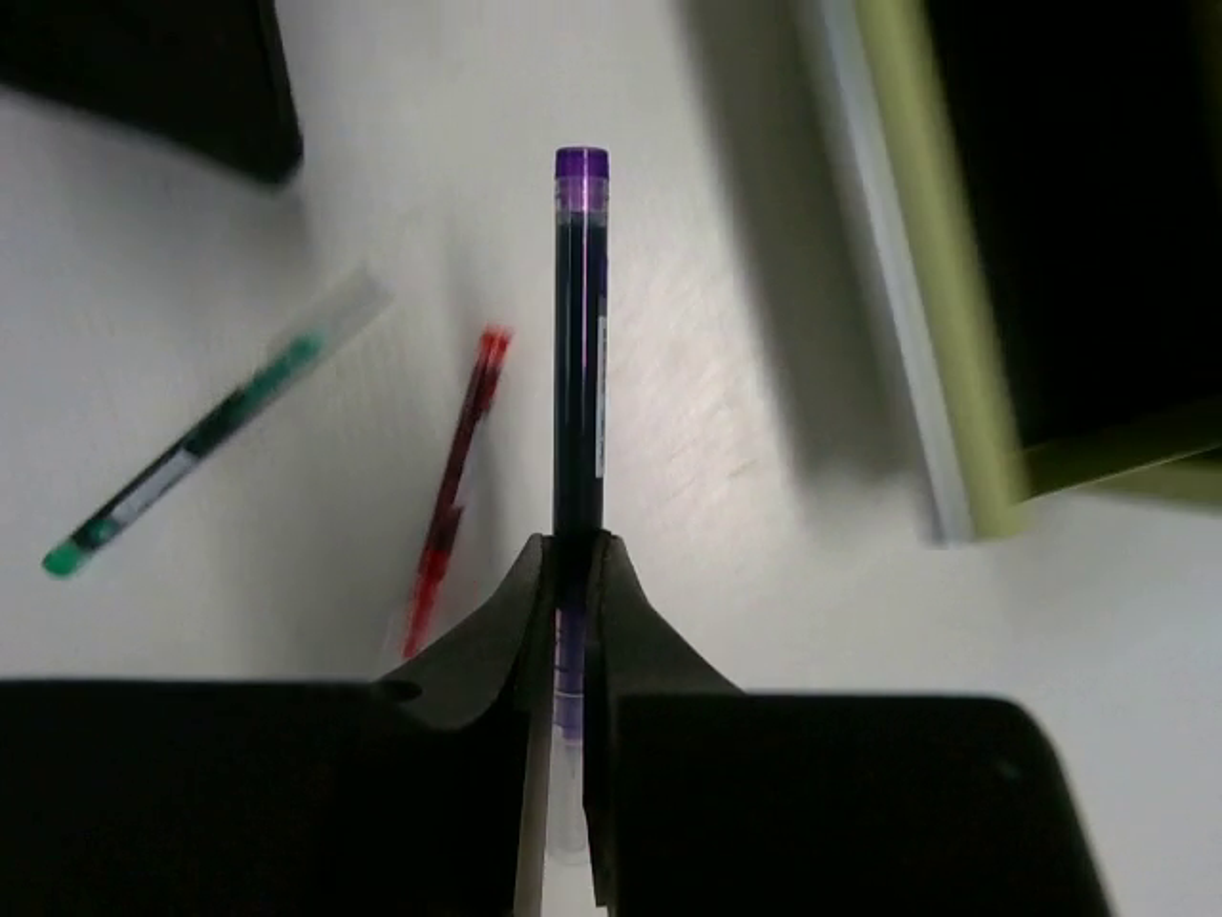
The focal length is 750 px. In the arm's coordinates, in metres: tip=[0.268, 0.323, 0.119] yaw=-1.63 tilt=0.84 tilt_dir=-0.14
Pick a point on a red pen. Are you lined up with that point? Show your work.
Red pen: pixel (493, 342)
Going straight down, the gripper lands at: (565, 503)
Error right in the picture: about -0.023 m
Error up in the picture: about 0.054 m
Picture right, in the arm's axes = (cos(yaw), sin(yaw)) = (cos(-1.63), sin(-1.63)) = (-0.059, -0.998)
Picture up, in the arm's axes = (-sin(yaw), cos(yaw)) = (0.998, -0.059)
Move = error right * picture right + error up * picture up = -0.023 * (-0.059, -0.998) + 0.054 * (0.998, -0.059) = (0.055, 0.020) m
New position = tip + move = (0.268, 0.323) + (0.055, 0.020) = (0.323, 0.343) m
Distance to move = sqrt(0.055^2 + 0.020^2) = 0.059 m
Lined up (within 0.02 m)? 0.059 >= 0.02, so no
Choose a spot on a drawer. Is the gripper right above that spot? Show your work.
Drawer: pixel (1024, 151)
Going straight down, the gripper lands at: (565, 503)
Error right in the picture: about 0.150 m
Error up in the picture: about 0.118 m
Picture right, in the arm's axes = (cos(yaw), sin(yaw)) = (cos(-1.63), sin(-1.63)) = (-0.059, -0.998)
Picture up, in the arm's axes = (-sin(yaw), cos(yaw)) = (0.998, -0.059)
Move = error right * picture right + error up * picture up = 0.150 * (-0.059, -0.998) + 0.118 * (0.998, -0.059) = (0.109, -0.157) m
New position = tip + move = (0.268, 0.323) + (0.109, -0.157) = (0.377, 0.166) m
Distance to move = sqrt(0.109^2 + (-0.157)^2) = 0.191 m
Lined up (within 0.02 m)? 0.191 >= 0.02, so no
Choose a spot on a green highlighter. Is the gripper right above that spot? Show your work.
Green highlighter: pixel (358, 297)
Going straight down, the gripper lands at: (565, 503)
Error right in the picture: about -0.068 m
Error up in the picture: about 0.068 m
Picture right, in the arm's axes = (cos(yaw), sin(yaw)) = (cos(-1.63), sin(-1.63)) = (-0.059, -0.998)
Picture up, in the arm's axes = (-sin(yaw), cos(yaw)) = (0.998, -0.059)
Move = error right * picture right + error up * picture up = -0.068 * (-0.059, -0.998) + 0.068 * (0.998, -0.059) = (0.072, 0.064) m
New position = tip + move = (0.268, 0.323) + (0.072, 0.064) = (0.340, 0.387) m
Distance to move = sqrt(0.072^2 + 0.064^2) = 0.096 m
Lined up (within 0.02 m)? 0.096 >= 0.02, so no
